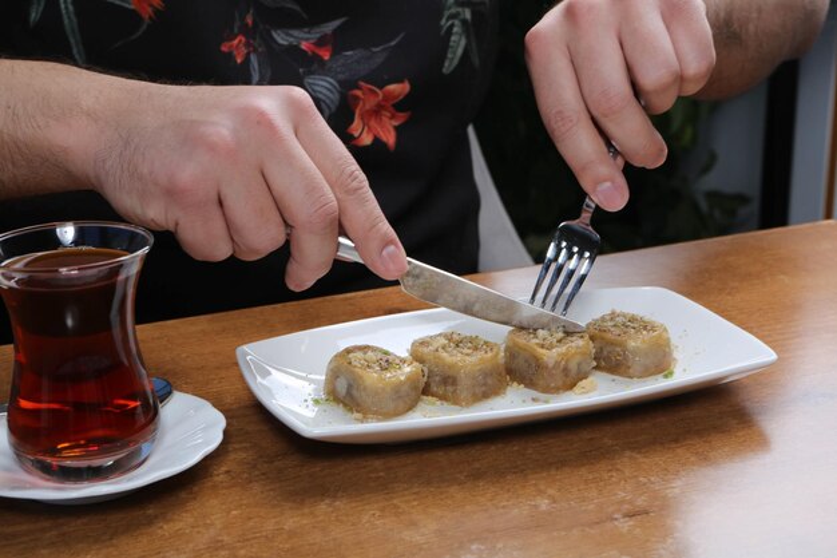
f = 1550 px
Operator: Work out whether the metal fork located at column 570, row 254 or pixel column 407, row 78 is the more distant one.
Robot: pixel column 407, row 78
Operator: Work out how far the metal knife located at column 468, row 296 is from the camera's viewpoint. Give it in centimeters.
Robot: about 67.0 centimeters
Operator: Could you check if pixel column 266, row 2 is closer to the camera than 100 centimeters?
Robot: yep
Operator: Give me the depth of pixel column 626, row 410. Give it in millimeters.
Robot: about 631 millimeters
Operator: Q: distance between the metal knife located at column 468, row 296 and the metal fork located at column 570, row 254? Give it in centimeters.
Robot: about 7.1 centimeters
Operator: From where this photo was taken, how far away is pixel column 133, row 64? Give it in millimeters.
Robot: about 816 millimeters
